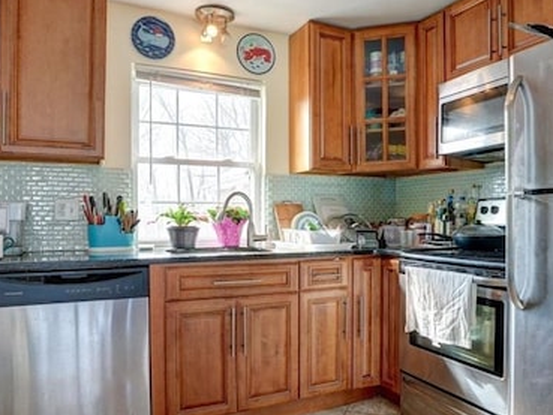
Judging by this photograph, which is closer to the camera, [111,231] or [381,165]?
[111,231]

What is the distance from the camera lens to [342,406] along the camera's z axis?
8.61 feet

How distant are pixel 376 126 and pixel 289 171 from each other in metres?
0.65

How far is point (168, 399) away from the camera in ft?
7.17

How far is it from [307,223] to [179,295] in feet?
3.47

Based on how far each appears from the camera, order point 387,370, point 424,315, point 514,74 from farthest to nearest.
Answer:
point 387,370 > point 424,315 > point 514,74

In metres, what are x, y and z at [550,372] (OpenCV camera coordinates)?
(0.92, 0.55, 1.49)

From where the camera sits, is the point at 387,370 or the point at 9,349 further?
the point at 387,370

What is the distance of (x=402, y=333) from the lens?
245 cm

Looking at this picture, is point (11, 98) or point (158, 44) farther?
point (158, 44)

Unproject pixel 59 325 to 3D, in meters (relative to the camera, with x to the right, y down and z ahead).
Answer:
(-0.90, 0.50, 2.02)

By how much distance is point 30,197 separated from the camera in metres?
2.61

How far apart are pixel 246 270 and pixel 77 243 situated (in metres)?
1.01

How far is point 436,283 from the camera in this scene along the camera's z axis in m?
2.13

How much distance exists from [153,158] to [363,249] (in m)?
1.38

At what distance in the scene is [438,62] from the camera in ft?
9.21

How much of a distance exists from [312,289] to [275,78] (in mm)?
1503

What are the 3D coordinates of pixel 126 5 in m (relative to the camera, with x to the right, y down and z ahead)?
(-0.86, -1.16, 2.87)

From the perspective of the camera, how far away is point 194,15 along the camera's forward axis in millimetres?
2979

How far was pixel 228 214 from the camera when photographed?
2892 millimetres

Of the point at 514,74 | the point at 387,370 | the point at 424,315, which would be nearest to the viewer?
the point at 514,74

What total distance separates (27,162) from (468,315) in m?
2.33

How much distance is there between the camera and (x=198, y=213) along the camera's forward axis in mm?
3038
